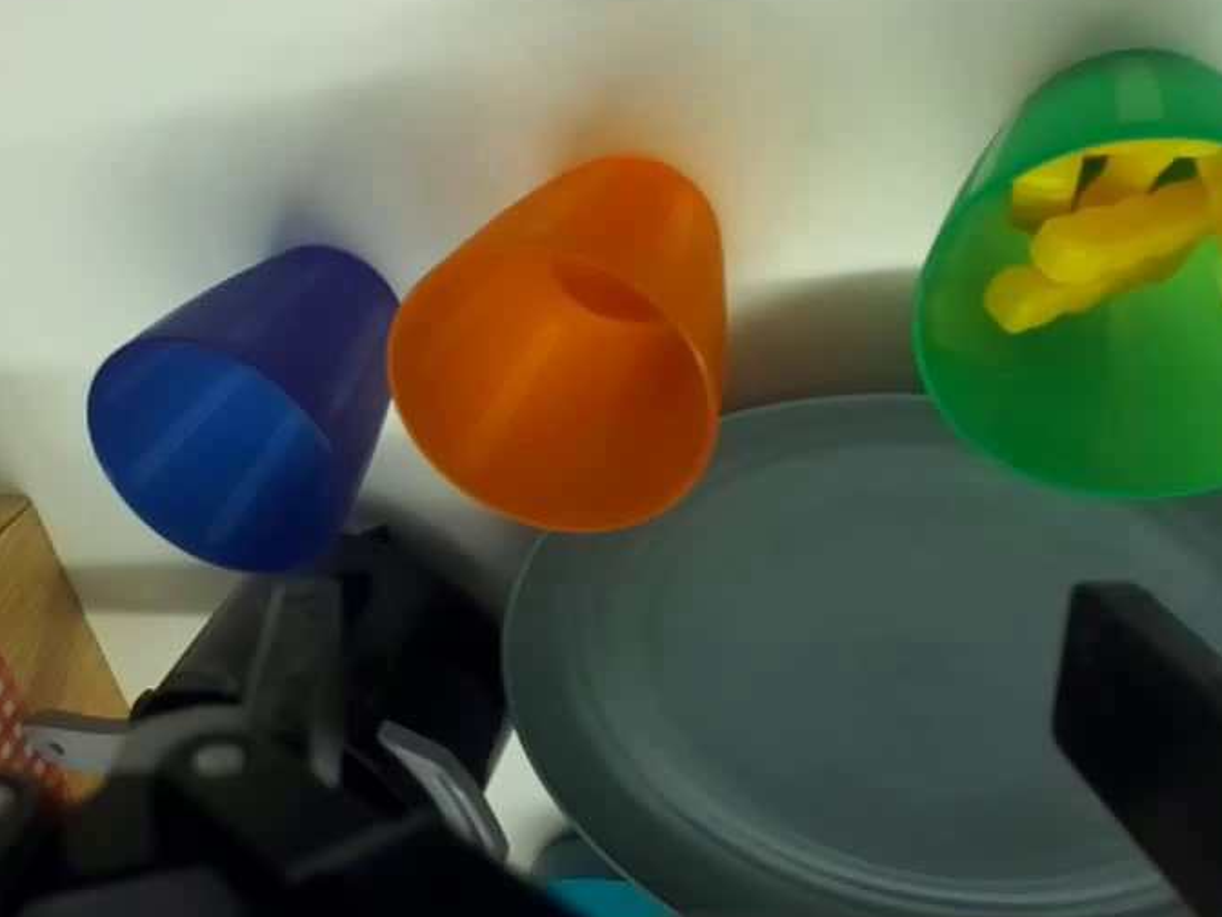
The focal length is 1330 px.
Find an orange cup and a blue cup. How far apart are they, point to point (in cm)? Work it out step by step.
Orange cup: pixel (566, 381), depth: about 35.9 cm
Blue cup: pixel (230, 433), depth: about 41.9 cm
Gap across the image: about 10.1 cm
Depth gap = 41.9 - 35.9 = 6.0 cm
Straight-line distance = sqrt(gap across the image^2 + depth gap^2) = sqrt(10.1^2 + 6.0^2) = 11.7 cm
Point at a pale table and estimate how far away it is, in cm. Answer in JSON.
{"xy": [50, 53], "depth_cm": 40.3}
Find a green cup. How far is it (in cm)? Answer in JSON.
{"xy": [1157, 390], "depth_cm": 27.9}
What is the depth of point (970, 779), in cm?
43.3
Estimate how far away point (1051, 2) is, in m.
0.298
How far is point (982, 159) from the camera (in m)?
0.294
